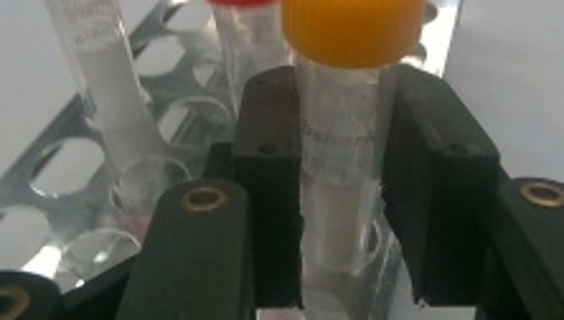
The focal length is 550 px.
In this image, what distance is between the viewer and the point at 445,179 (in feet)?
0.243

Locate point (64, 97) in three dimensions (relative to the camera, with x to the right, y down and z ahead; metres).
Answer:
(-0.105, -0.031, 0.269)

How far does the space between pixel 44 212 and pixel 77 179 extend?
13mm

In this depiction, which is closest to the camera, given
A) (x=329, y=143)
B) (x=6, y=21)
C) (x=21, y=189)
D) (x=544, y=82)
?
(x=329, y=143)

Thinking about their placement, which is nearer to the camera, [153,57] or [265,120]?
[265,120]

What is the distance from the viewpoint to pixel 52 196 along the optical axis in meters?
0.138

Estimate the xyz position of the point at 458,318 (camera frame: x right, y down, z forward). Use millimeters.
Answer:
(61, 54, 191)

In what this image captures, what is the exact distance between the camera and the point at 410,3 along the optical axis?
0.067 m

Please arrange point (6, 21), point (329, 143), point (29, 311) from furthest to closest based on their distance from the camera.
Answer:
point (6, 21)
point (329, 143)
point (29, 311)

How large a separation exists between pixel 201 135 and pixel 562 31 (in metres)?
0.238

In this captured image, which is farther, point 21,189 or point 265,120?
point 21,189

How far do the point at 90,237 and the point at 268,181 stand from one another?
6.9 centimetres

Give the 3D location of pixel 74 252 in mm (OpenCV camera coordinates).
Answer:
(-46, 20, 126)

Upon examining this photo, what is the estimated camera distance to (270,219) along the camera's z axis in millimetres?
79

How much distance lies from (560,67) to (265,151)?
24.9cm

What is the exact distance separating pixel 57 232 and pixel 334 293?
6.8 centimetres

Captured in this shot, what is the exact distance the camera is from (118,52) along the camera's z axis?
0.139 meters

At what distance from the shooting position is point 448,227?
3.05 inches

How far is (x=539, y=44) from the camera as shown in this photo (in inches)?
11.32

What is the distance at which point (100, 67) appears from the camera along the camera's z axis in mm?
138

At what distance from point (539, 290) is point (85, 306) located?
0.174ft

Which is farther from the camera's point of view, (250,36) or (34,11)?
(34,11)

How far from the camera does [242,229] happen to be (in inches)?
2.68
